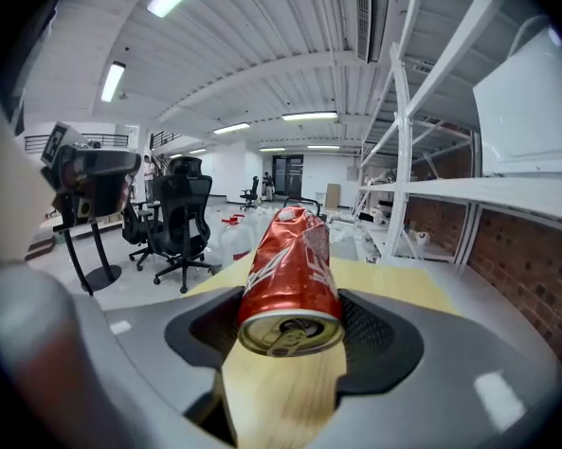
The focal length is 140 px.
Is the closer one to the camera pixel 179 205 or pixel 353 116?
pixel 179 205

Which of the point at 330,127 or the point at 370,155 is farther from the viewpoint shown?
the point at 330,127

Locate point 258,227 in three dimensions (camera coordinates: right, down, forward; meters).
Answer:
(-0.523, 0.076, 3.264)

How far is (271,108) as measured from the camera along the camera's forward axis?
113.66 inches

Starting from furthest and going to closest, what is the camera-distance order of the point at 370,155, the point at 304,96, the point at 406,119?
the point at 304,96, the point at 370,155, the point at 406,119

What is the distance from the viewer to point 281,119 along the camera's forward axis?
3.396 metres

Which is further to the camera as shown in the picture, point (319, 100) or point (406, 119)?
point (319, 100)

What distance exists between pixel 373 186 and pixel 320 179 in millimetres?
4485

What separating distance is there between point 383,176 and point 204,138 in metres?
5.503

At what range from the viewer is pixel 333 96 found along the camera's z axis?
2.105 metres

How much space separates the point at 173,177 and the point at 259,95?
2.738 metres

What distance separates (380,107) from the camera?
3.093 ft

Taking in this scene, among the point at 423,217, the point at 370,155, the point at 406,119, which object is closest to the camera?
the point at 406,119

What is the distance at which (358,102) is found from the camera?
213.9 centimetres

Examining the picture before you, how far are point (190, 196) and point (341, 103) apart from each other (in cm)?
333.8

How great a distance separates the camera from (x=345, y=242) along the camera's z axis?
2.326 m

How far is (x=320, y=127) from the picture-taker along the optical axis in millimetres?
3639

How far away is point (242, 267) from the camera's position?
414 millimetres

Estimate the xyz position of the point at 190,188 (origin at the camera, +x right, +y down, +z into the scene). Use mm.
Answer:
(-752, -286, 1060)

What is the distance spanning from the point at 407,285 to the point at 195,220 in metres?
1.439

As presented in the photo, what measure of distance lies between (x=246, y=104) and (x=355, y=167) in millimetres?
4421

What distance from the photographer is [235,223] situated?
110.0cm

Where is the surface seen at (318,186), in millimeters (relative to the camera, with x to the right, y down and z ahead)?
(1533, -1567, 5546)
